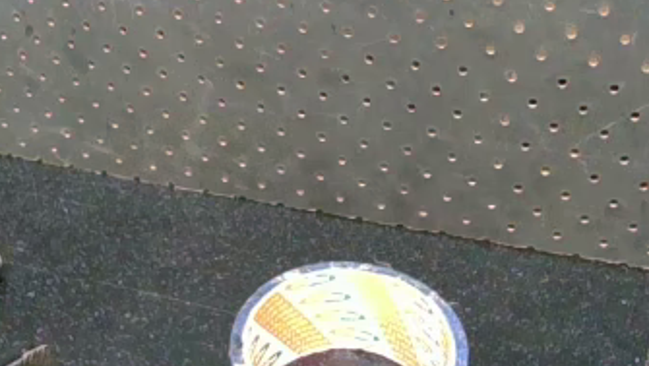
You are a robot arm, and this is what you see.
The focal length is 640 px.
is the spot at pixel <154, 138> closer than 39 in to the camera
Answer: Yes.
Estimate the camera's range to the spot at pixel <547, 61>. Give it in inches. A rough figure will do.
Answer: 13 in.
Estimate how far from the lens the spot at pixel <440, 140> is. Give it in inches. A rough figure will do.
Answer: 14 in.
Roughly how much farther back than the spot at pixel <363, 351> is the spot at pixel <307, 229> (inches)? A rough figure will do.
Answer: 3 in.
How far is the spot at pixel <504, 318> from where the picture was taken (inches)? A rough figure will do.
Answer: 13 in.
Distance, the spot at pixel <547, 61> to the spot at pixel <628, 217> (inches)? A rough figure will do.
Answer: 4 in.
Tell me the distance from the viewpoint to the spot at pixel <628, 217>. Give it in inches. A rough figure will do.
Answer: 13 in.
